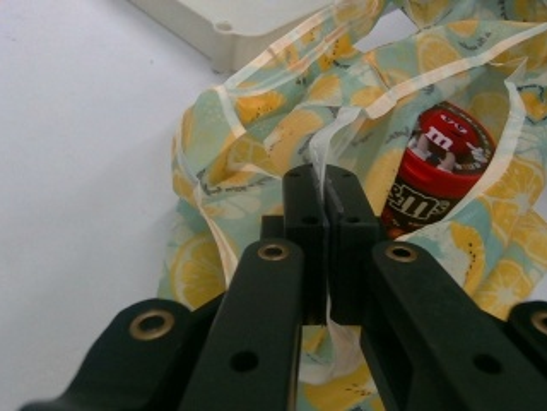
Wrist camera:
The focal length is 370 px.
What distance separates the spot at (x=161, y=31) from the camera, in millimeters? 335 mm
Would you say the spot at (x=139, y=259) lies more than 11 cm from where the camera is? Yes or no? yes
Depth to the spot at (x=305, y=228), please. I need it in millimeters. 86 mm
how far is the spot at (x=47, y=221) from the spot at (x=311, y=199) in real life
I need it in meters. 0.175 m
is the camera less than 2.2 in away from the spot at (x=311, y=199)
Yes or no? no
